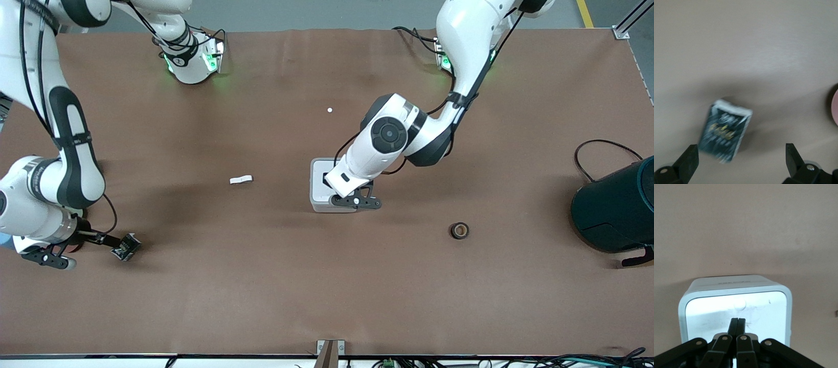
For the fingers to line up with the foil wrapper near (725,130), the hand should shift twenty-four millimetres left.
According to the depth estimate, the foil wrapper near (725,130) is two hundred two millimetres from the camera.
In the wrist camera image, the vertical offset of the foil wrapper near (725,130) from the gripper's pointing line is three millimetres up.
